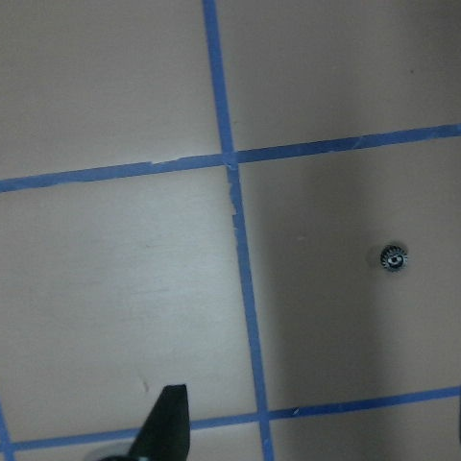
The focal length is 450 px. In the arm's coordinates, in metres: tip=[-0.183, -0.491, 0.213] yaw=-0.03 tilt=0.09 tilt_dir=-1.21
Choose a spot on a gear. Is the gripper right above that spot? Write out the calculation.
Gear: pixel (395, 258)
Going straight down, the gripper lands at: (294, 248)
Error right in the picture ≈ 0.087 m
Error up in the picture ≈ -0.011 m
Picture right, in the arm's axes = (cos(yaw), sin(yaw)) = (cos(-0.03), sin(-0.03)) = (1.000, -0.030)
Picture up, in the arm's axes = (-sin(yaw), cos(yaw)) = (0.030, 1.000)
Move = error right · picture right + error up · picture up = 0.087 · (1.000, -0.030) + (-0.011) · (0.030, 1.000) = (0.087, -0.014) m
New position = tip + move = (-0.183, -0.491) + (0.087, -0.014) = (-0.096, -0.505) m
Length of the move = √(0.087² + (-0.014)²) = 0.088 m
Lined up (within 0.02 m)? 0.088 ≥ 0.02, so no
